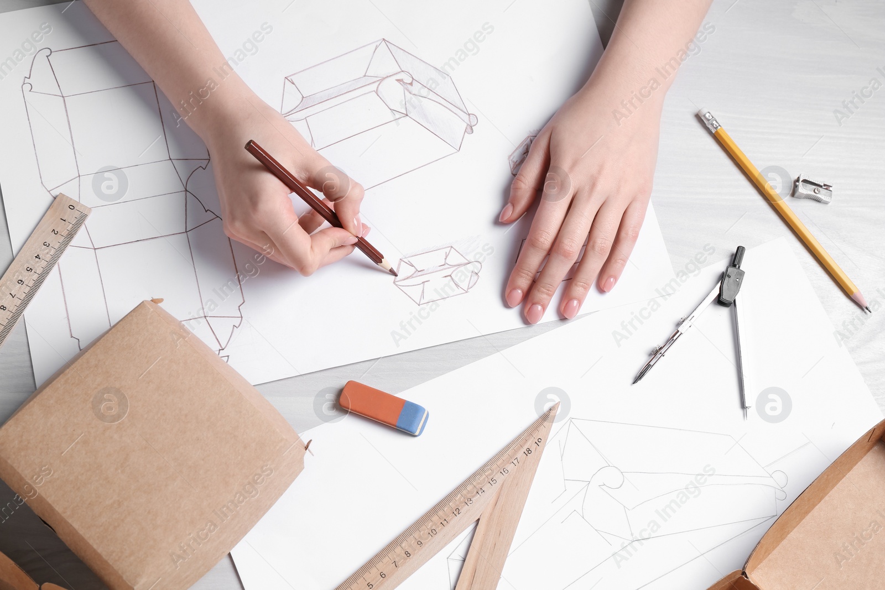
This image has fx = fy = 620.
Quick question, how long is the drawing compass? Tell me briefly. Looks like 11.7 cm.
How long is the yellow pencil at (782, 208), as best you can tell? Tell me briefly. close to 18.4 cm
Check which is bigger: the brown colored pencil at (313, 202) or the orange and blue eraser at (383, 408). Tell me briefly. my pick is the brown colored pencil
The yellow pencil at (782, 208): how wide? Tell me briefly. Just about 0.8 cm.
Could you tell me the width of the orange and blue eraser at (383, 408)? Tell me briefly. It measures about 1.8 cm.
